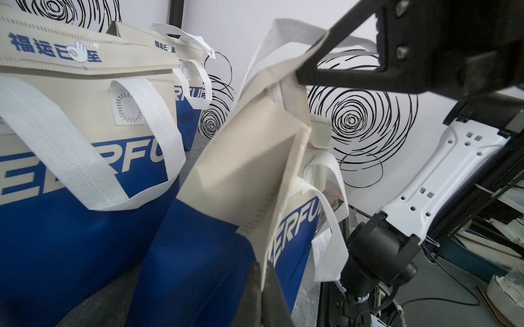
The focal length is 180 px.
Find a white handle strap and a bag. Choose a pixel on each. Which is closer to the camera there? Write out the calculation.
White handle strap: at (199, 103), depth: about 41.0 cm
Bag: at (86, 85), depth: about 15.5 cm
Depths: 15.5 < 41.0
Answer: bag
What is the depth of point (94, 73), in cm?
15.6
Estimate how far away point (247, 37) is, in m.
0.583
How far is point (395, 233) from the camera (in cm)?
27.8
